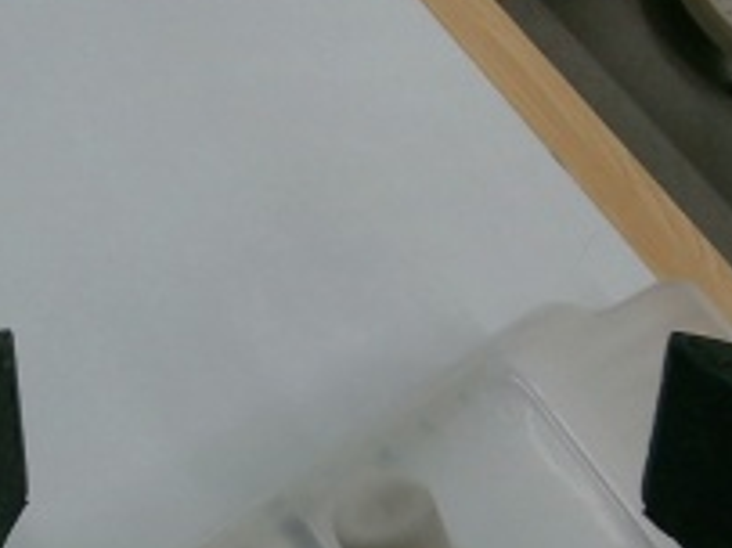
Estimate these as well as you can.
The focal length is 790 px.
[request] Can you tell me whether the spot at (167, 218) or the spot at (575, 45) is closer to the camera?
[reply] the spot at (167, 218)
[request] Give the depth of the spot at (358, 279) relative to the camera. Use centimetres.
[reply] 35.5 cm
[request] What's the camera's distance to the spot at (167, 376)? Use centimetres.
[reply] 29.3 cm
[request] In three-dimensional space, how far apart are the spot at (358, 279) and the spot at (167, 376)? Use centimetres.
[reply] 10.2 cm
